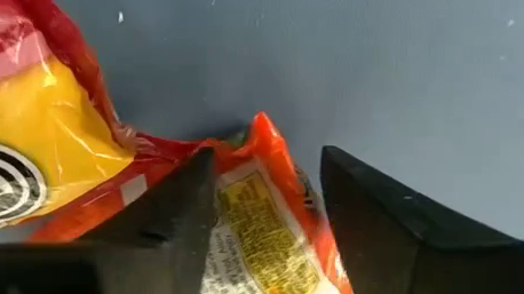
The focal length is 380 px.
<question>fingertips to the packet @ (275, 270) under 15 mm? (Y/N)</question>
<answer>N.</answer>
